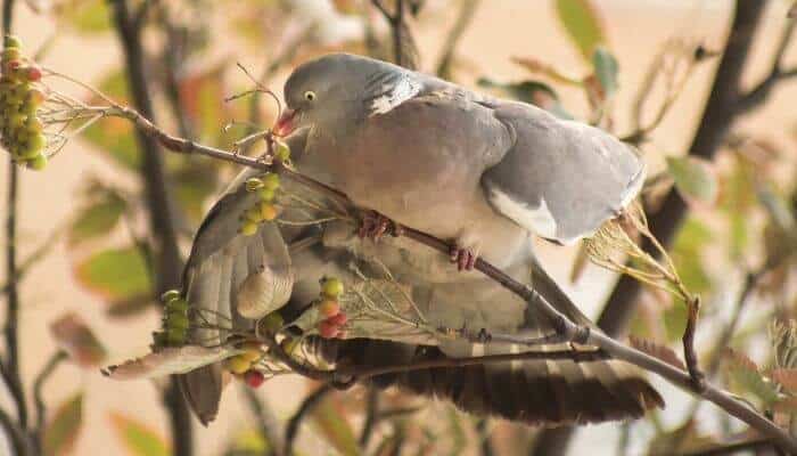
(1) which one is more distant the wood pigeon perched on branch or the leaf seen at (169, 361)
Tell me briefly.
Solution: It would be the wood pigeon perched on branch.
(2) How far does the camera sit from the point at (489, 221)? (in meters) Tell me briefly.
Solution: Roughly 1.24 m.
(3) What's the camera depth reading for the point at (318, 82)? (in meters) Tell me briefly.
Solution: Estimated at 1.21 m.
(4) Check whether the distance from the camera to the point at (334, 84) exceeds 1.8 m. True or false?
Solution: False.
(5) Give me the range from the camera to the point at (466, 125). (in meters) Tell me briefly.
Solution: I'd say 1.21 m.
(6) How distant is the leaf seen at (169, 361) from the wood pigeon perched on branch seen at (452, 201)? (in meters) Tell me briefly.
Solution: approx 0.27 m
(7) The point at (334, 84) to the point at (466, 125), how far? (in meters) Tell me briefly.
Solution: Approximately 0.10 m.
